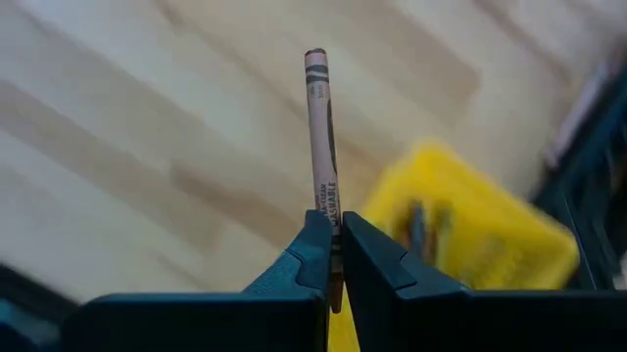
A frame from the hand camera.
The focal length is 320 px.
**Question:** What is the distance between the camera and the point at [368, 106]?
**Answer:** 8.4 inches

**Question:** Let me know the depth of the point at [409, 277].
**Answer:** 2.5 inches

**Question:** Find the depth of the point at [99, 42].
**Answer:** 7.5 inches

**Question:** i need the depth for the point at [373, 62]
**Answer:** 8.3 inches

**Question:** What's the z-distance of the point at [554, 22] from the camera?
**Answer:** 8.7 inches

